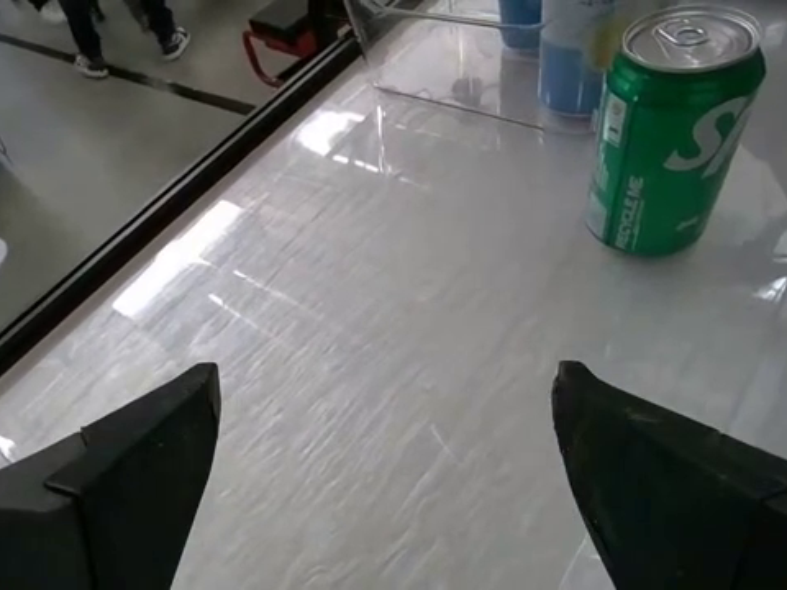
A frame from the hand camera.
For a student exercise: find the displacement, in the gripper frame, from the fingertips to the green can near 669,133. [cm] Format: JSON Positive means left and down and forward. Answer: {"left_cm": -14.3, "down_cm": -4.5, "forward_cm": 16.1}
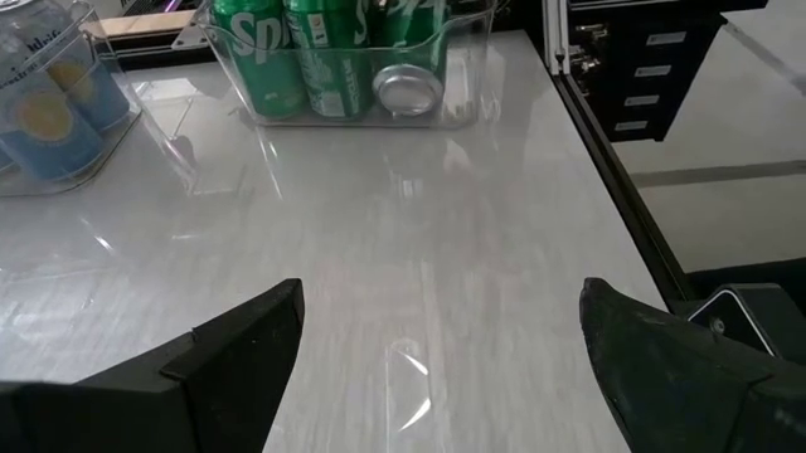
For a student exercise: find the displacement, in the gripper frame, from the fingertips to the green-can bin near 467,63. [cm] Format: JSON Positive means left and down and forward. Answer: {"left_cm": -4.4, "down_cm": -7.2, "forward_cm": 29.7}
